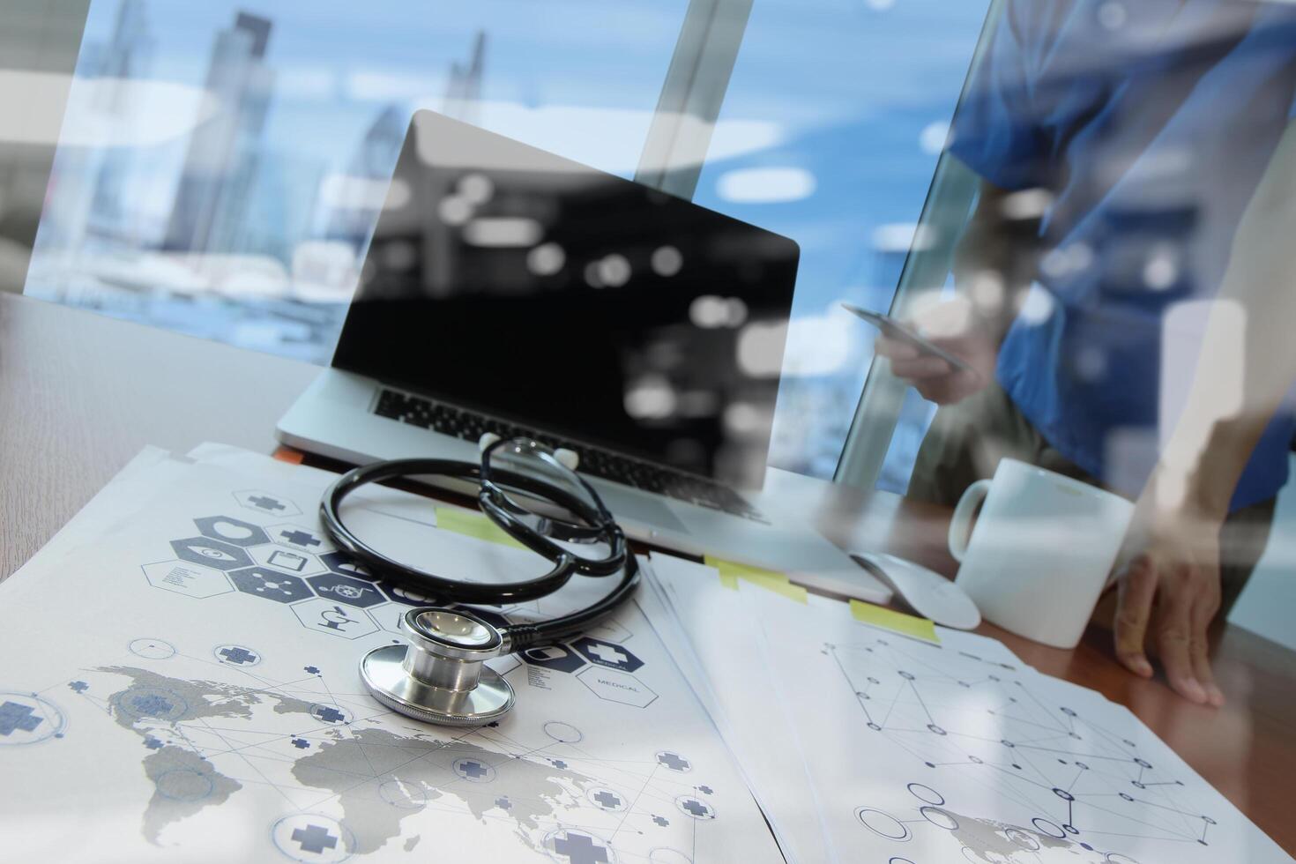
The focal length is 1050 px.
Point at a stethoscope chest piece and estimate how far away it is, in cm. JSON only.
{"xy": [441, 670], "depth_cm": 30.0}
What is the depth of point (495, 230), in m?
0.633
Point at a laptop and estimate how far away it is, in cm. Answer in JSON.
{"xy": [573, 344], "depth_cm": 63.9}
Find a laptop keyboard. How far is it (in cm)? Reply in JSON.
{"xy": [587, 453], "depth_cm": 59.9}
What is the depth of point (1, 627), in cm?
27.4
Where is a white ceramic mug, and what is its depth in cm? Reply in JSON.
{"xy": [1037, 549], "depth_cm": 53.7}
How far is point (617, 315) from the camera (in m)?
0.657
